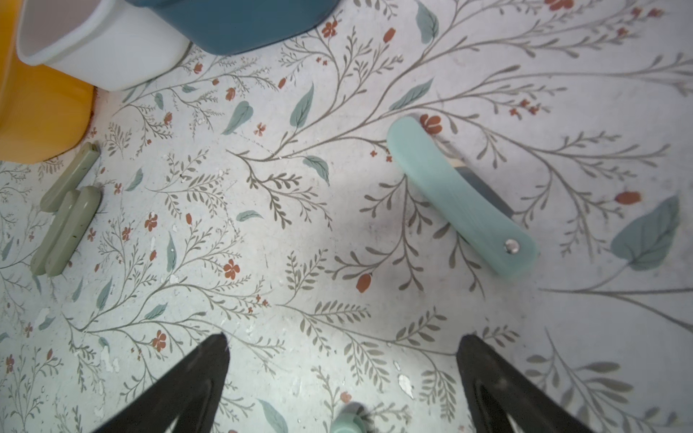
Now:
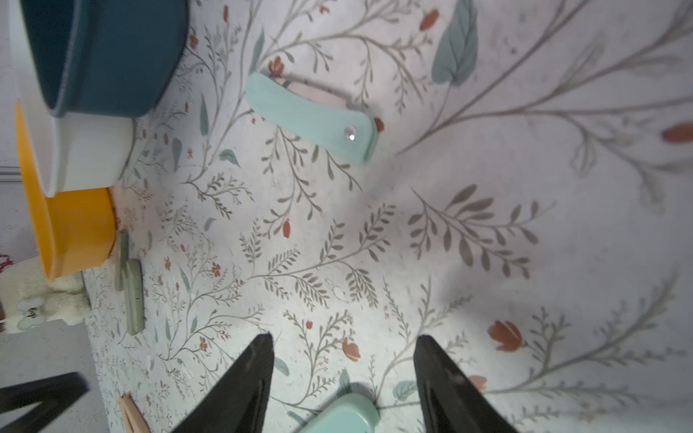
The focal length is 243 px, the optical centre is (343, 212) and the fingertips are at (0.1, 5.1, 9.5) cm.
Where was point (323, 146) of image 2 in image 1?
[458, 232]
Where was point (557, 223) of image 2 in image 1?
out of view
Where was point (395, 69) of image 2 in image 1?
[573, 215]
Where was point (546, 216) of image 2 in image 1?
out of view
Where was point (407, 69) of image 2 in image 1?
[587, 223]
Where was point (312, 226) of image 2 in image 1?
[402, 298]
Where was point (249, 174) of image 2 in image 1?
[338, 200]
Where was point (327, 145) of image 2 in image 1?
[477, 240]
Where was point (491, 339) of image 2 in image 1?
out of view
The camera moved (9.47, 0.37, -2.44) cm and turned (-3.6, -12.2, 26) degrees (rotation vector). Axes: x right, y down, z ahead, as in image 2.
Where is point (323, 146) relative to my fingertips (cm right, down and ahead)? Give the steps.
Match in image 1: (458, 232)
Lens distortion: small
With the camera's turn undone = (458, 232) rotated by (3.6, 12.2, -26) degrees = (521, 146)
Parallax in x = 521 − 323 = 198 px
Pixels from centre = 521 − 343 = 178 px
Depth = (focal length × move right − pixels from centre × move ahead) / parallax = (243 × 9.47 − 178 × (-2.44)) / 198 = (2301.21 − (-434.32)) / 198 = 2735.53 / 198 = 13.8 cm
Right of the camera ≈ -1.1 cm
Down from the camera ≈ -3.5 cm
Offset = (right, down, depth) − fingertips = (-1.1, -3.5, 13.8) − (0.1, 5.1, 9.5) = (-1.2, -8.6, 4.3) cm
If I closed now, would that point be between the fingertips? no
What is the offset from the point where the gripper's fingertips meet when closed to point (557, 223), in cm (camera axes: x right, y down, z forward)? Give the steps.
Match in image 1: out of view, so can't triangulate
Depth by eye ≈ 8.7 cm
Right of the camera = (x − centre x) × depth / focal length = (557 − 343) × 8.7 / 243 = 7.7 cm
Down from the camera = (y − centre y) × depth / focal length = (223 − 212) × 8.7 / 243 = 0.4 cm
Offset = (right, down, depth) − fingertips = (7.7, 0.4, 8.7) − (0.1, 5.1, 9.5) = (7.6, -4.7, -0.8) cm
If I closed now, would that point be between the fingertips? no
